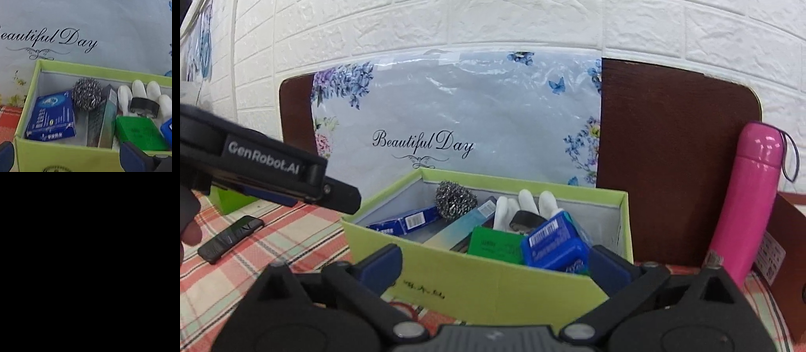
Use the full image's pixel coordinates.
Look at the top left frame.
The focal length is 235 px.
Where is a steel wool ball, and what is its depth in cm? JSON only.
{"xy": [86, 93], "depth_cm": 31.9}
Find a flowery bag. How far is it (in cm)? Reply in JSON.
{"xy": [50, 16], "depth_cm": 32.5}
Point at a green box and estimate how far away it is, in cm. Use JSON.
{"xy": [70, 166], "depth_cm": 25.4}
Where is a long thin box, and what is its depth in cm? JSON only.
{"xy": [101, 123], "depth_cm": 30.0}
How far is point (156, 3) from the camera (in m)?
0.305
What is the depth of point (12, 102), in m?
0.416
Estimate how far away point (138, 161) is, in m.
0.113
